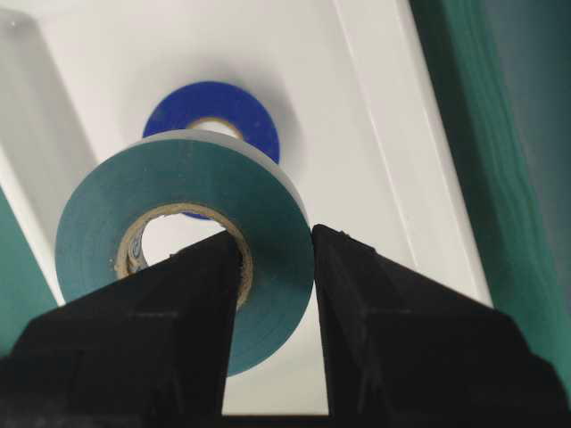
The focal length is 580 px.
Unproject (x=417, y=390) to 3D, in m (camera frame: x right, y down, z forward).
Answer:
(0.018, 0.023, 0.078)

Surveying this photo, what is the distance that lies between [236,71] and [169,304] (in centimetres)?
24.7

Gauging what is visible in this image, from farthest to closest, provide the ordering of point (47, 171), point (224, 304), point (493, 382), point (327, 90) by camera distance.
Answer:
point (327, 90), point (47, 171), point (224, 304), point (493, 382)

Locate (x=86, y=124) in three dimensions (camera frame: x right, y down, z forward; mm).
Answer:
(-106, -54, 317)

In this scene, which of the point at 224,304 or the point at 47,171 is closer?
the point at 224,304

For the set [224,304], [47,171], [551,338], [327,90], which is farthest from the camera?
[551,338]

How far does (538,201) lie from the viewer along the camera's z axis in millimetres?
367

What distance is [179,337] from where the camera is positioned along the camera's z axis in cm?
9.6

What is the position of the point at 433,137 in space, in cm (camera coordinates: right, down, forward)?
(8.1, -4.6, 30.8)

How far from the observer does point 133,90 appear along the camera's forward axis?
1.039 feet

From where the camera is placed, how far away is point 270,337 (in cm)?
15.6

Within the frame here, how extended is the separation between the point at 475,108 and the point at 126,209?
0.261 metres

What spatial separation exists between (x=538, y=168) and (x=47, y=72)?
0.293m

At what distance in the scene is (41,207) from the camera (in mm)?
291

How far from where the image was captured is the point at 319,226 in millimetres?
151

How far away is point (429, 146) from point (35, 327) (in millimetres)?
261

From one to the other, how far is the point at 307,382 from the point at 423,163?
0.489 feet

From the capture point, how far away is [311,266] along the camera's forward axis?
0.148 meters

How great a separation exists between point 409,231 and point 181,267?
0.263 m

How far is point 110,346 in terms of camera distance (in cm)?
8.1

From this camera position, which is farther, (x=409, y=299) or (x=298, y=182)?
(x=298, y=182)

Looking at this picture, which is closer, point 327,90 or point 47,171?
point 47,171

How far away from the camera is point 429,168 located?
0.318 meters
